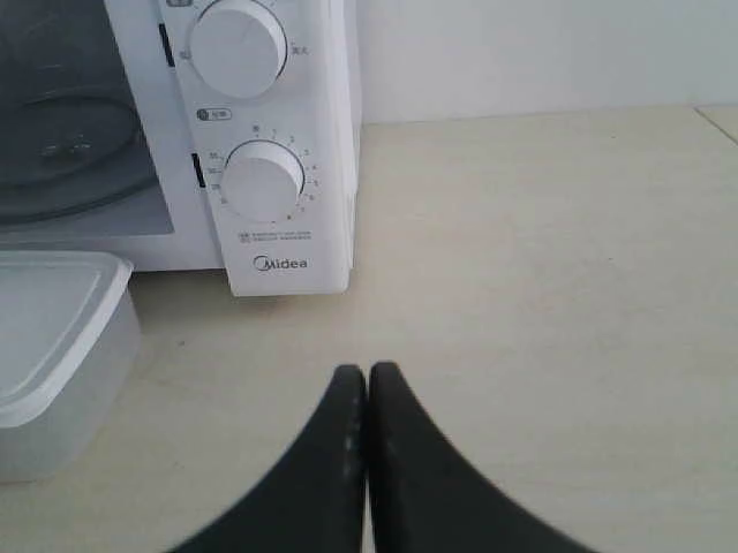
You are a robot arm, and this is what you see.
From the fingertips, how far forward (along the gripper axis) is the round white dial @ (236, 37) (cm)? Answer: Approximately 19.4 centimeters.
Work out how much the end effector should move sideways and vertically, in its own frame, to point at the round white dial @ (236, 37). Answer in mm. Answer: Left 60 millimeters, up 73 millimeters.
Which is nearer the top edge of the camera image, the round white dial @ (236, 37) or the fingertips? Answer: The round white dial @ (236, 37).
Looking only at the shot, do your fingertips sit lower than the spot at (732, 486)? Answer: No.
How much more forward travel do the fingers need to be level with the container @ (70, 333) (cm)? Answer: Approximately 18.0 centimeters.
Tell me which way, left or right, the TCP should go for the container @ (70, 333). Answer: Left.
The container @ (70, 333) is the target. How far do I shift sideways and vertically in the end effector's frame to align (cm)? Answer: Left 16.0 centimeters, down 8.0 centimeters.
